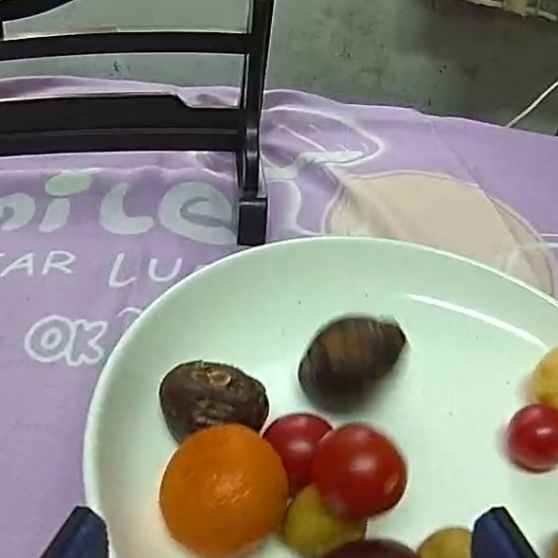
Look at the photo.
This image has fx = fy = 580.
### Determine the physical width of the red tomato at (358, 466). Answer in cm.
Probably around 3.0 cm.

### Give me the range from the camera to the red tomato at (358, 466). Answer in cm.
17.9 cm, roughly.

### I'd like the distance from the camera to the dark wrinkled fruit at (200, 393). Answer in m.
The camera is 0.215 m from the dark wrinkled fruit at (200, 393).

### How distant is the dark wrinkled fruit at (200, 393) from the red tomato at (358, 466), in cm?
Around 6.9 cm.

